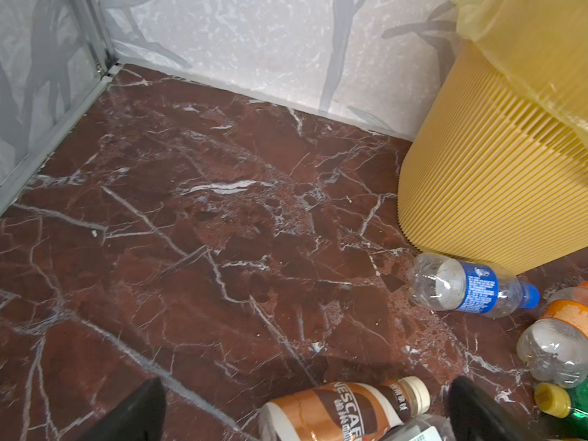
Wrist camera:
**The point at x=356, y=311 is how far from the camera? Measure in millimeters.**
338 millimeters

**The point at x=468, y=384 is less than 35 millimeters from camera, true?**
no

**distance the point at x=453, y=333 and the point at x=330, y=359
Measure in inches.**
6.4 inches

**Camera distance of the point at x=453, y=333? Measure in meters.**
0.341 meters

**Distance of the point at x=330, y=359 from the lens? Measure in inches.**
12.0 inches

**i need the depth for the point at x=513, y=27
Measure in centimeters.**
21.4 centimeters

